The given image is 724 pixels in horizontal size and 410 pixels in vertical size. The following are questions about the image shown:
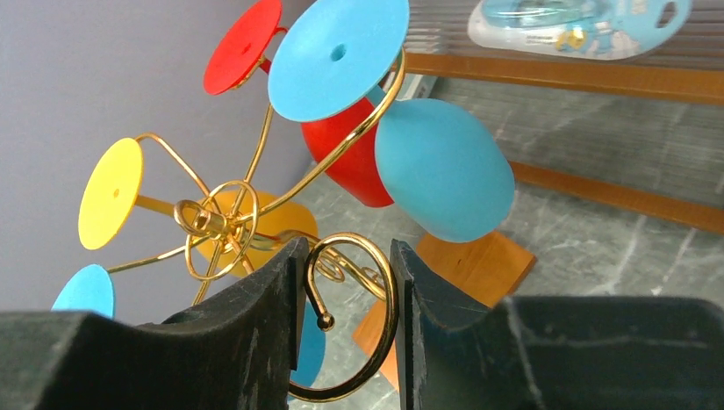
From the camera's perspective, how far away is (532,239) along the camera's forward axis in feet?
1.37

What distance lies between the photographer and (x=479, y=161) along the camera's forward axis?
9.02 inches

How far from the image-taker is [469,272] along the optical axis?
428 millimetres

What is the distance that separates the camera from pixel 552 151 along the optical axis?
0.44m

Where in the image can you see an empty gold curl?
(348, 237)

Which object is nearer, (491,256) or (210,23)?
(491,256)

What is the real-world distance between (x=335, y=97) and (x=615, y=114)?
1.276 feet

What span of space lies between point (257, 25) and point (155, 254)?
445 mm

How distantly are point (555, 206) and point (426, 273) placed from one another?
36.8 cm

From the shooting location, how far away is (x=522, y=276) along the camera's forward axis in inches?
15.84

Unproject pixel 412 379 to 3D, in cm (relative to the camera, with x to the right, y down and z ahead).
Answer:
(1.2, 4.0, 8.8)

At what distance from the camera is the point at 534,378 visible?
0.03m

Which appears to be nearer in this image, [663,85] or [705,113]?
[663,85]

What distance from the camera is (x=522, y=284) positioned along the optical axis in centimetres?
40.9

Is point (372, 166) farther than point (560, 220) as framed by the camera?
No

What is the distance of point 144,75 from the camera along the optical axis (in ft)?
1.52

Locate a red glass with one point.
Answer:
[352,164]

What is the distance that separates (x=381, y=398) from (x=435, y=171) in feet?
1.13

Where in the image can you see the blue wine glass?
(440, 182)

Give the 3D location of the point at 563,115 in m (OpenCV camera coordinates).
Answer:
(0.238, -0.105, 0.442)
